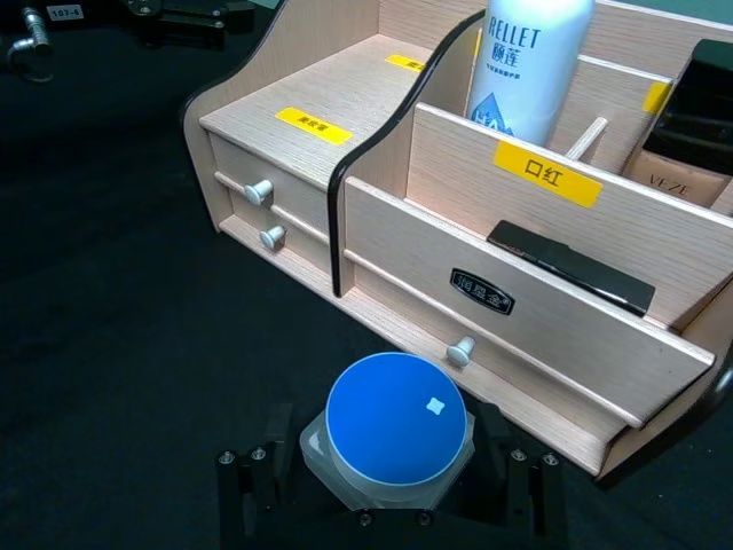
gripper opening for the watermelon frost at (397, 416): 5.7 centimeters
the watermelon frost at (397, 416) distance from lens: 16.9 centimeters
